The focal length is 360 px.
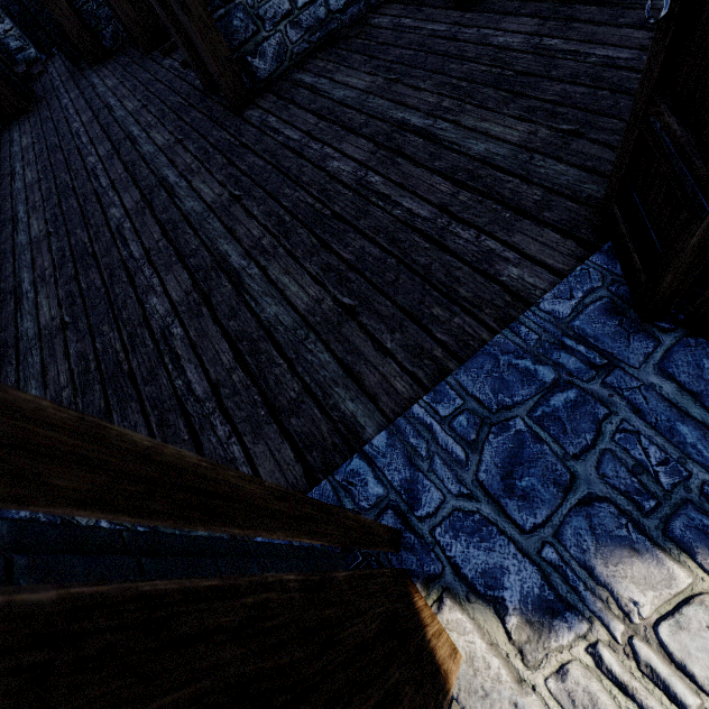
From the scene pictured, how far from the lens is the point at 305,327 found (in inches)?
94.7

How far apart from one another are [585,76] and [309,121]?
2.49 metres

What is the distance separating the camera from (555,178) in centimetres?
235

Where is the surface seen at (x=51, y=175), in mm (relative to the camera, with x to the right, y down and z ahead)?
(-4678, -2756, 5514)

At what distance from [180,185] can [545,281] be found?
389cm

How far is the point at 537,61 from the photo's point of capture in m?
3.03

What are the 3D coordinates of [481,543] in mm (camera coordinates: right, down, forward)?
(532, 792, 1508)

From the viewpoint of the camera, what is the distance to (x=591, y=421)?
1599mm

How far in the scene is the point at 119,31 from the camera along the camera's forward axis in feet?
27.2

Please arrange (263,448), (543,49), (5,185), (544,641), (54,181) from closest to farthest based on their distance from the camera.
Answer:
(544,641) < (263,448) < (543,49) < (54,181) < (5,185)

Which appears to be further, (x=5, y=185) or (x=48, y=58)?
(x=48, y=58)

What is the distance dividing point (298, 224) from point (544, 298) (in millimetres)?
1965

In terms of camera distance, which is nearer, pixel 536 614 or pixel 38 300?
pixel 536 614

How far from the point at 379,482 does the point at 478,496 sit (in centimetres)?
46

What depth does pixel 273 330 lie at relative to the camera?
8.14ft

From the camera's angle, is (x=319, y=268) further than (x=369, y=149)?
No

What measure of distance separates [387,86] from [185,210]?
7.88ft

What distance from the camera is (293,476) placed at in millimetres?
1922

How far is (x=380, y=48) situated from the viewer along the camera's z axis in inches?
160

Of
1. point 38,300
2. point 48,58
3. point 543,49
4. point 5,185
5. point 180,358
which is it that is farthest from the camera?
point 48,58

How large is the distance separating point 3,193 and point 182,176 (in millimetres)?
4136

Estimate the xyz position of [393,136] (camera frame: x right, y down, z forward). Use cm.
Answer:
(34, -193, 316)

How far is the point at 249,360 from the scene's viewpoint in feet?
7.92
